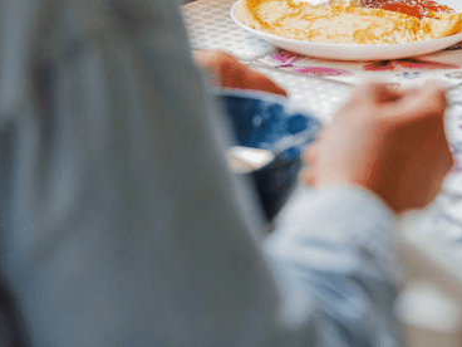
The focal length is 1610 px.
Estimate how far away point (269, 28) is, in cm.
133.1
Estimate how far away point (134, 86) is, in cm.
71.8
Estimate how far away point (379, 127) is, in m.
0.89
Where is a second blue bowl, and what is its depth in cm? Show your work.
Location: (270, 135)
Opposite edges: (255, 92), (286, 201)
Span in the image = √((286 − 255)² + (201 − 92)²) = 113 px
Real span ≈ 7.2 cm
Depth = focal length × real span ÷ span in the image = 1610 × 7.2 ÷ 113 = 102.6 cm
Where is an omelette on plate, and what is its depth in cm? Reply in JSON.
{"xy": [347, 22], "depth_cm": 132.1}
